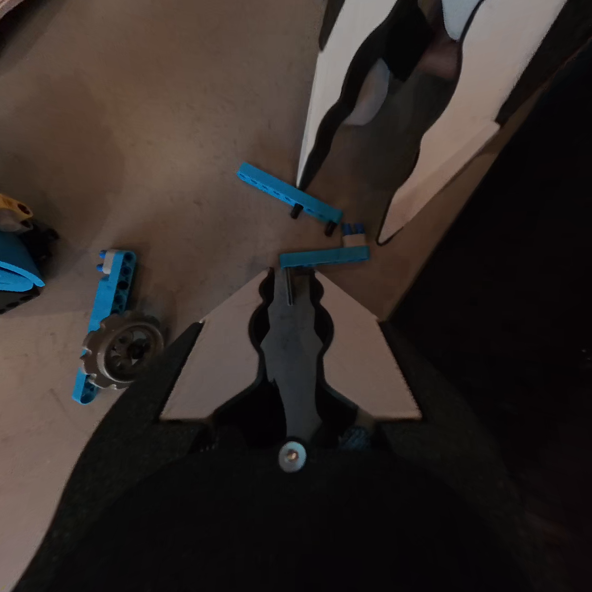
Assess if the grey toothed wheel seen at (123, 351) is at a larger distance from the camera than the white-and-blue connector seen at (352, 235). no
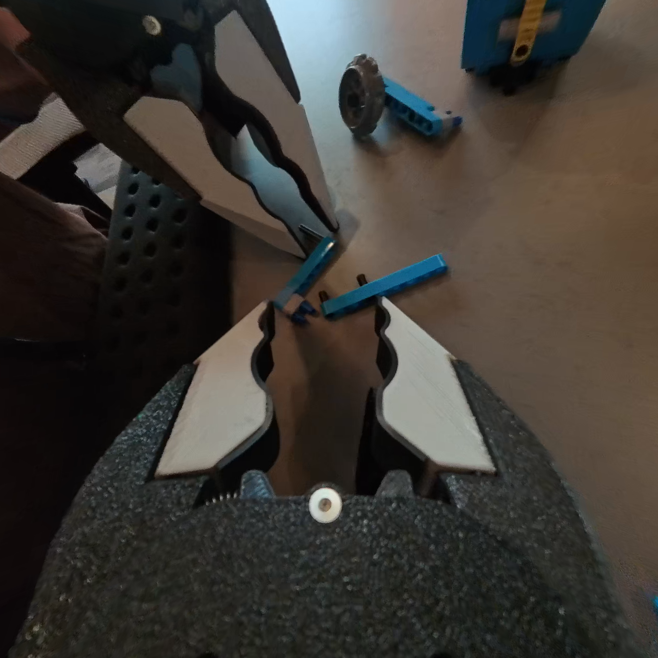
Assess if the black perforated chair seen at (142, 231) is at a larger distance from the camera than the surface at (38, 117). no
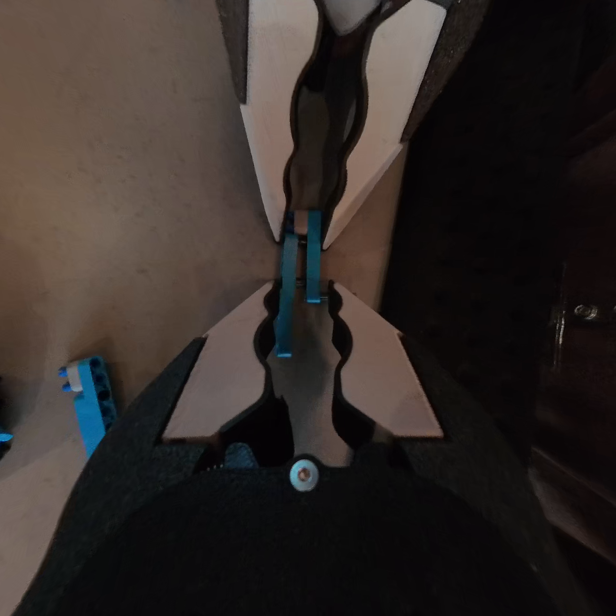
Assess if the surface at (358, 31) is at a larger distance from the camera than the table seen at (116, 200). no
